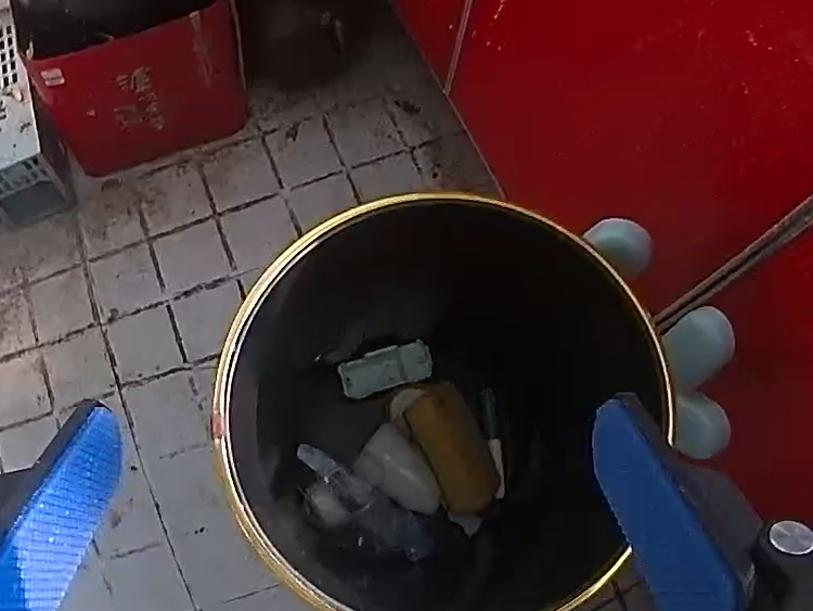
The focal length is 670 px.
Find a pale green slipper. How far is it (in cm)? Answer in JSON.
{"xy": [696, 359], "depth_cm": 40.1}
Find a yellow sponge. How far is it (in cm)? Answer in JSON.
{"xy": [453, 446], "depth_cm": 52.0}
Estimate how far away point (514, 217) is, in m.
0.374
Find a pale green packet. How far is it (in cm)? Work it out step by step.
Location: (383, 368)
Edge pixels: (342, 382), (430, 356)
Size in pixels = √((430 - 342)² + (382 - 356)²) = 92 px
Physical size ≈ 7.9 cm
Distance from the camera = focal length · physical size / size in pixels = 670 · 7.9 / 92 = 57.5 cm
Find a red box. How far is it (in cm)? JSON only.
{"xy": [143, 86], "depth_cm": 81.4}
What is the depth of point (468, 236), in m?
0.408
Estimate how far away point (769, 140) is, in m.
0.360
